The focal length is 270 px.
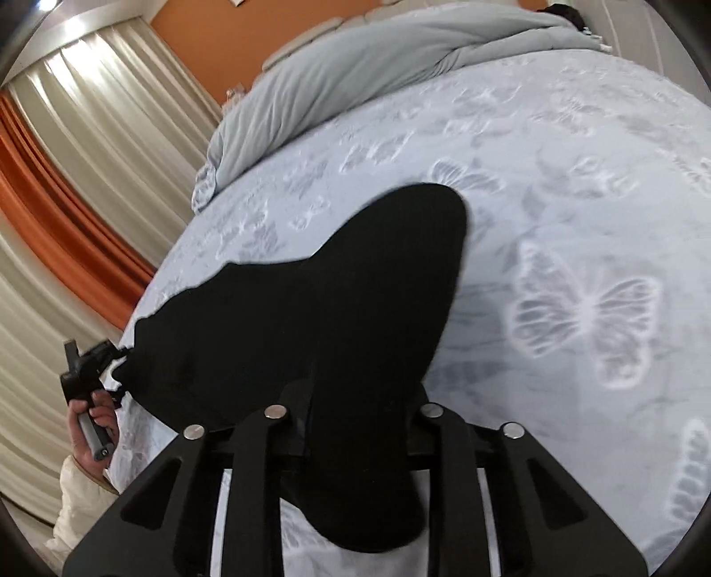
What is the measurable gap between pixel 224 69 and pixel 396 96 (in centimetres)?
194.5

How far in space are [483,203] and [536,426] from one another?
183mm

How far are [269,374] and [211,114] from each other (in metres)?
2.500

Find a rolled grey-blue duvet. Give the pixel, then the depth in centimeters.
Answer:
(356,67), 60.5 centimeters

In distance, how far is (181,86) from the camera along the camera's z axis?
145.5 cm

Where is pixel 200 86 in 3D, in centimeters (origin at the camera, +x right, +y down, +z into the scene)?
(-134.7, -177.0, 162.3)

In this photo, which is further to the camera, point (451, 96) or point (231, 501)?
point (451, 96)

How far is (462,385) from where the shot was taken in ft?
0.456

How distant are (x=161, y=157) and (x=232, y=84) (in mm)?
896

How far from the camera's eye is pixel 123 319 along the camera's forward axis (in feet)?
3.513

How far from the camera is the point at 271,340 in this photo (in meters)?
0.233

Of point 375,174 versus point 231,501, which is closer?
point 231,501

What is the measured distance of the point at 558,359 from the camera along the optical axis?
11.6cm

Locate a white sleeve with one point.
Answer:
[85,502]

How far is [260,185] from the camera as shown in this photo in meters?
0.646

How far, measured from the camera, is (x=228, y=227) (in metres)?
0.561

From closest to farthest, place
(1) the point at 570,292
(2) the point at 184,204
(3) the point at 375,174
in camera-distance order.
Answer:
(1) the point at 570,292 → (3) the point at 375,174 → (2) the point at 184,204

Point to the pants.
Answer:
(320,311)

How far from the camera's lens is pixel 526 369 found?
0.406ft

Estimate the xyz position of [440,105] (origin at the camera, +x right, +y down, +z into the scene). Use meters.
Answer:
(0.165, -0.348, 0.418)
